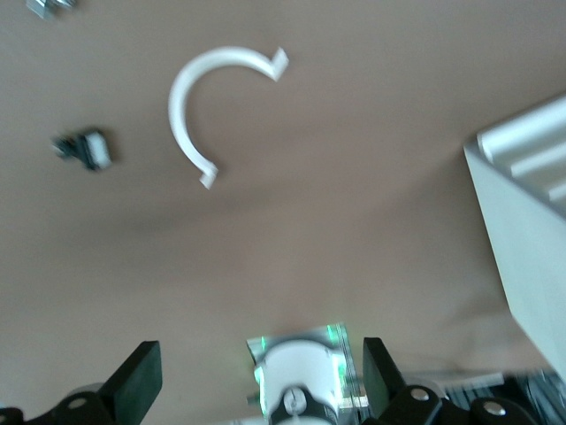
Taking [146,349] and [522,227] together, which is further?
[522,227]

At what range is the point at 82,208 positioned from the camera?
51.0cm

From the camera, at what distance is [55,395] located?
28.54 inches

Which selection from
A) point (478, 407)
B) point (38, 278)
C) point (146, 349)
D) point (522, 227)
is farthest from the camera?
point (38, 278)

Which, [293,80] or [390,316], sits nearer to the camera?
[293,80]

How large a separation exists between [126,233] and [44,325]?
27.3 cm

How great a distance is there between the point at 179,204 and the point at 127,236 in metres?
0.105

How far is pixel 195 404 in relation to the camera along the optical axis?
74.7 cm

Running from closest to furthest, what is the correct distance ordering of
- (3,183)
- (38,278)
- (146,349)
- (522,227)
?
(146,349), (522,227), (3,183), (38,278)

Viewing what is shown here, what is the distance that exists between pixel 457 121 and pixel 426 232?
0.174 metres

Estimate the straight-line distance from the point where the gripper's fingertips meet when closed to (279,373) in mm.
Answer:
517

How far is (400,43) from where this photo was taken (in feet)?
1.338

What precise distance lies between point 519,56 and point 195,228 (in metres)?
0.492

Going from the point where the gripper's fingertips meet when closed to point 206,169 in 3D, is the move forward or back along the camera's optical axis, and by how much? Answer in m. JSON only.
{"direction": "forward", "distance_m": 0.306}

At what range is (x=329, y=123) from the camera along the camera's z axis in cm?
45.4

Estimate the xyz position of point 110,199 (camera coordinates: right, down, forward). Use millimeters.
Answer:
(-259, -25, 504)

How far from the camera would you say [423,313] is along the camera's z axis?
0.627m

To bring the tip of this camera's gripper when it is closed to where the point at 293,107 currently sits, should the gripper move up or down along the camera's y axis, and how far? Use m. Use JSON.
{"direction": "up", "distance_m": 0.203}

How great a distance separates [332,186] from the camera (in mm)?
499

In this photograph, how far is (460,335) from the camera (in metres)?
0.657

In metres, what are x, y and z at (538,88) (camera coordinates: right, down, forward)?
(0.323, -0.164, 0.435)

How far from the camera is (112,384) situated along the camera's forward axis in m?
0.115

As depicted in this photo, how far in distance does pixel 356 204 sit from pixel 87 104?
39.1 cm

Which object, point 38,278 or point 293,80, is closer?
point 293,80

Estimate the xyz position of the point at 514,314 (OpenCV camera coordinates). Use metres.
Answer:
(0.377, 0.162, 0.561)

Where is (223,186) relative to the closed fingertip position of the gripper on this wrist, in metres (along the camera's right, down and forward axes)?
(-0.080, -0.106, 0.332)

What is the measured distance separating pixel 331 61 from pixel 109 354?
660mm
